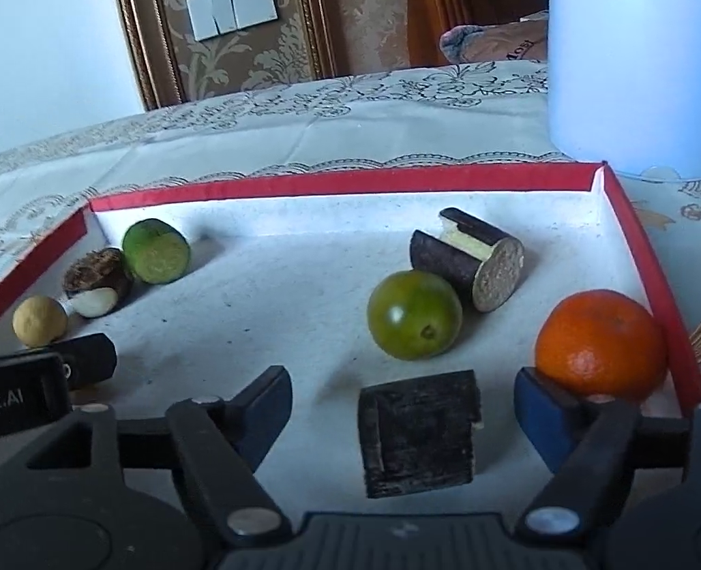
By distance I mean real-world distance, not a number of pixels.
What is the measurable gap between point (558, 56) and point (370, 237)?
182 millimetres

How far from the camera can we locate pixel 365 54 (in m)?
1.121

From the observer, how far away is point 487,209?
245mm

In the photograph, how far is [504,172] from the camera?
0.237m

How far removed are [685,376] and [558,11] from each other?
26.3 centimetres

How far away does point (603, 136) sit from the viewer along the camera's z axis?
28.4 cm

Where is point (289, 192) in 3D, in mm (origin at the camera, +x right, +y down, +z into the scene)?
(-33, -50, 272)

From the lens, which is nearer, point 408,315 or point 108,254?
point 408,315

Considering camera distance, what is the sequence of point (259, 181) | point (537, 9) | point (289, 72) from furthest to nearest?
point (537, 9) > point (289, 72) > point (259, 181)

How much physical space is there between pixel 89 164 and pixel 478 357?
48.8 cm

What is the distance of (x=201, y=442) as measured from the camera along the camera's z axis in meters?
0.080

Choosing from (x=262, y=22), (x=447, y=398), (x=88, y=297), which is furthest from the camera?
(x=262, y=22)

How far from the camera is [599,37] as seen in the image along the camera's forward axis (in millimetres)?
255

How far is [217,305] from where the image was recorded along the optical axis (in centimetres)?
24.6

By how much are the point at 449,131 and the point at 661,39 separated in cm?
18.0

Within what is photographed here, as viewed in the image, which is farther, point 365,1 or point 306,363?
point 365,1

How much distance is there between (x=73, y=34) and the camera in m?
0.784

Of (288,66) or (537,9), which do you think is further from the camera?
(537,9)

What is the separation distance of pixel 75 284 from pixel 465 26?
105.1cm

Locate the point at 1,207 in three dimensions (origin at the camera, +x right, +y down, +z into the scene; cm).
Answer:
(-39.3, -7.7, 46.7)

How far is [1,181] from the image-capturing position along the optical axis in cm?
55.8

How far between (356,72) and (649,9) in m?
0.986

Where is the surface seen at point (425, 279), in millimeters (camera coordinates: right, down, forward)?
(26, -2, 179)
